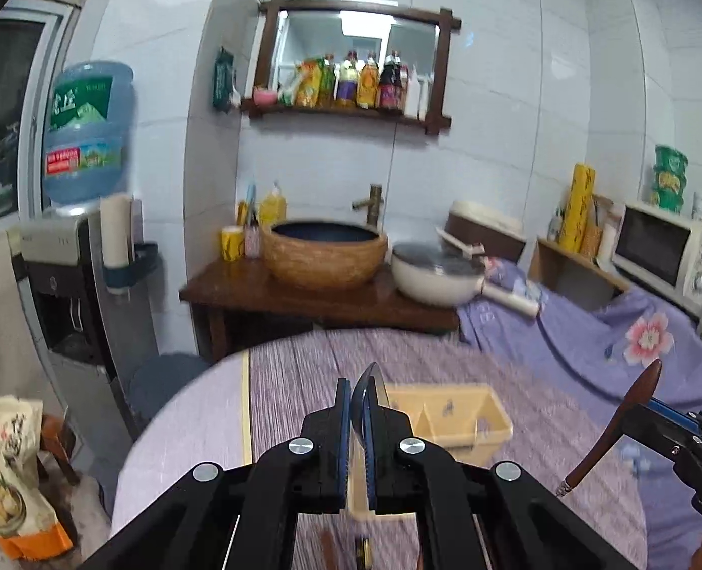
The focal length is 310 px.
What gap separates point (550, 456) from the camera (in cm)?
35.8

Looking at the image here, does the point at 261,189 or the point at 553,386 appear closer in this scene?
the point at 553,386

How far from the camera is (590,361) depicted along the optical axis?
619 mm

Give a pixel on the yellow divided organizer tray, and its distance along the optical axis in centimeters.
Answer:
(451, 423), 30.3 centimeters

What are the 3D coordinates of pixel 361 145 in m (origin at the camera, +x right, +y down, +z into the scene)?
(0.038, -0.523, 1.079)

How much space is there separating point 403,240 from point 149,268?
91.1 cm

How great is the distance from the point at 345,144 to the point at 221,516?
1.177 m

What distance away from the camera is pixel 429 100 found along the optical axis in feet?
3.218

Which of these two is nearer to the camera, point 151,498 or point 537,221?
point 151,498

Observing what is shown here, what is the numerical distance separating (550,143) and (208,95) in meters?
1.316

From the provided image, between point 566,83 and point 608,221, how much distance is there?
0.674 metres

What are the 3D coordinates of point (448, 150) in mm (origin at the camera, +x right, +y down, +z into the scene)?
(372, -525, 1078)

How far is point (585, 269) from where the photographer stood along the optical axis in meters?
1.006

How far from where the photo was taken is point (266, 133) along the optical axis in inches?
41.60

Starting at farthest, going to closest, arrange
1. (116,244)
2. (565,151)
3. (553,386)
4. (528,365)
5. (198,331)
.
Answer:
1. (565,151)
2. (198,331)
3. (528,365)
4. (116,244)
5. (553,386)

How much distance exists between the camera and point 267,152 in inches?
42.75

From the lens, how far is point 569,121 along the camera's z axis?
980mm

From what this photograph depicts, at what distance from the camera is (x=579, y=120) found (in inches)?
38.22
